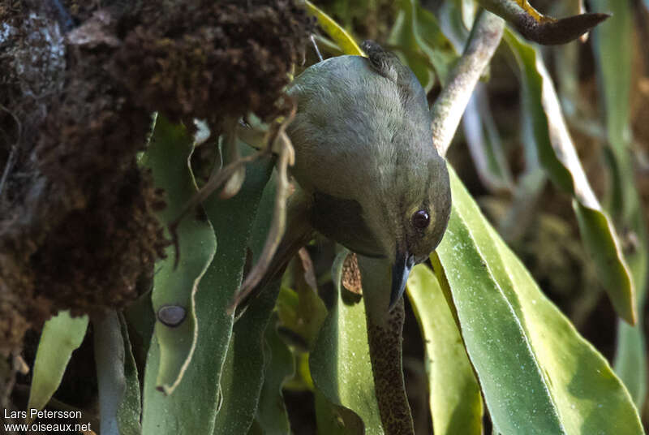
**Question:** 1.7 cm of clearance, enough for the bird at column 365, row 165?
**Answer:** no

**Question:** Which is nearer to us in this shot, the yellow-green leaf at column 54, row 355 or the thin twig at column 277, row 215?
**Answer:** thin twig

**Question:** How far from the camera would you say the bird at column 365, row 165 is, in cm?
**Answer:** 27.1

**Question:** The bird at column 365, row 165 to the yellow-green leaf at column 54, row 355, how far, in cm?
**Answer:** 8.5

